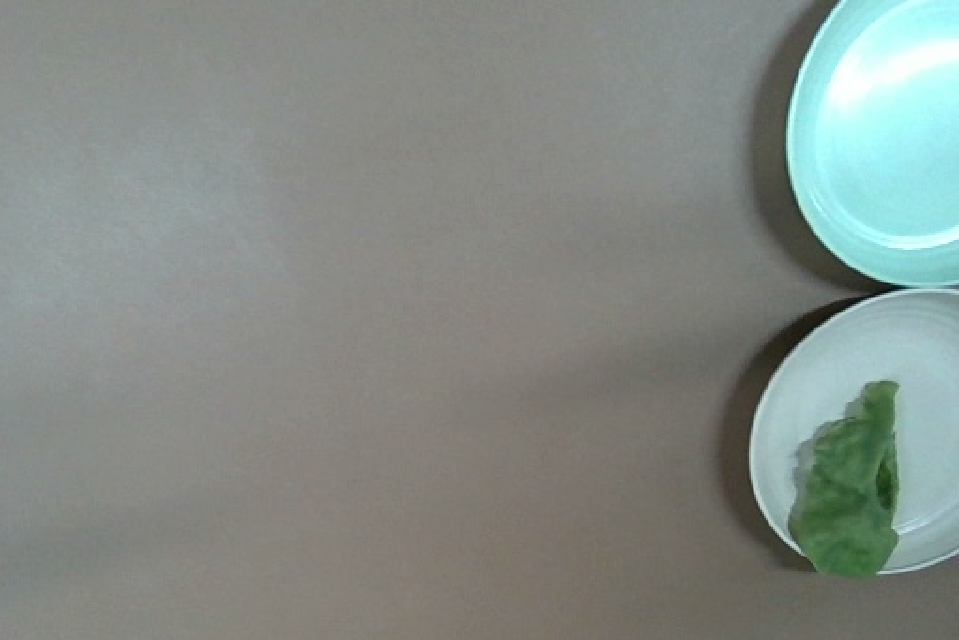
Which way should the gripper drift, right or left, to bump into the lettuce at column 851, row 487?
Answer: right
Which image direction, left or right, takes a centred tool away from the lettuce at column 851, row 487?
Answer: left
